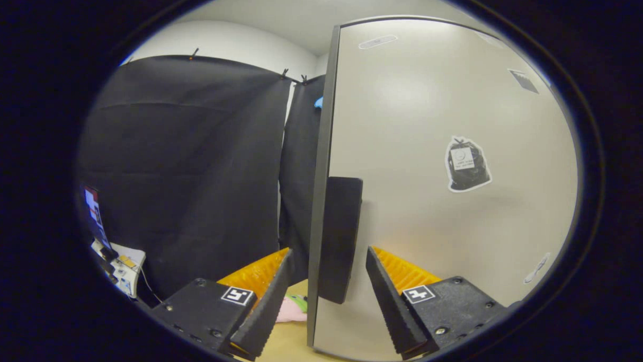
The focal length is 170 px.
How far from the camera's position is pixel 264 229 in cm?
74.4

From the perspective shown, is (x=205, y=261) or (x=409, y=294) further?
(x=205, y=261)

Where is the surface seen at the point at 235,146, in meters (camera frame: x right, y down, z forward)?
(-0.372, -0.170, 0.662)

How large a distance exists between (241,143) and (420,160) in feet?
2.347

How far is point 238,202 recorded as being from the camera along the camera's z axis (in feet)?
2.170

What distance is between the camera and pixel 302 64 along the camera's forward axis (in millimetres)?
1323

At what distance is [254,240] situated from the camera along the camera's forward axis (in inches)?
27.82

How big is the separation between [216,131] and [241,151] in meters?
0.158

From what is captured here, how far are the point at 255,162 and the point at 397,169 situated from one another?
0.676 meters

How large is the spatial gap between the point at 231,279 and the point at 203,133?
725 millimetres

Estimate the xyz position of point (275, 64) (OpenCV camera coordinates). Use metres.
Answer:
(-0.433, -1.209, 1.172)

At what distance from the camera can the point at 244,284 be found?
78 millimetres

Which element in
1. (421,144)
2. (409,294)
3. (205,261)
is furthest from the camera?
(205,261)

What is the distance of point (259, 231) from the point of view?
72.2 centimetres

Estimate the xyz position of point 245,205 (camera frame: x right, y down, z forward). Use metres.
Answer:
(-0.331, 0.121, 0.683)

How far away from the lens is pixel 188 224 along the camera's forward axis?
538mm

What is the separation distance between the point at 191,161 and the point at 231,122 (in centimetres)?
26.1

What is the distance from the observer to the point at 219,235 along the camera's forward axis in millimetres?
596

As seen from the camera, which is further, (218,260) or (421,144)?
(218,260)

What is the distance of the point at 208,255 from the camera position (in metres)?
0.558

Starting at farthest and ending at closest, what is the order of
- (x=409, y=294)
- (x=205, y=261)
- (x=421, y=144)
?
(x=205, y=261) > (x=421, y=144) > (x=409, y=294)

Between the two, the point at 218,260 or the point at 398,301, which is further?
the point at 218,260

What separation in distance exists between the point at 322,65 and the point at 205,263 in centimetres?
196.2
